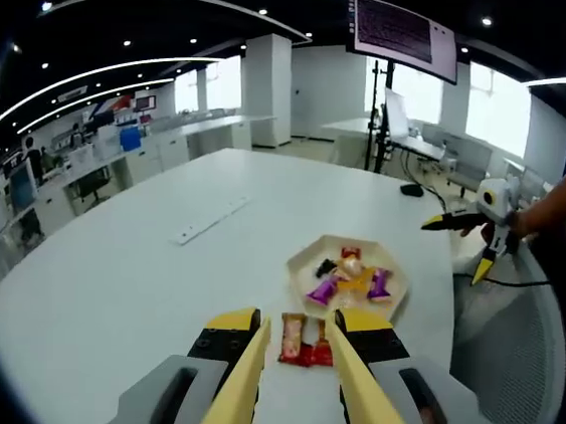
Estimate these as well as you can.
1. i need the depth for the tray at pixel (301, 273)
1.2 feet
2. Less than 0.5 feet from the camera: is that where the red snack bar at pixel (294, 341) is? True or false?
false
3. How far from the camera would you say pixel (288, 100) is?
13.9 feet
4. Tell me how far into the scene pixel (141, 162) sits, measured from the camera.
6.1 feet
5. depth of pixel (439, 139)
10.5 feet
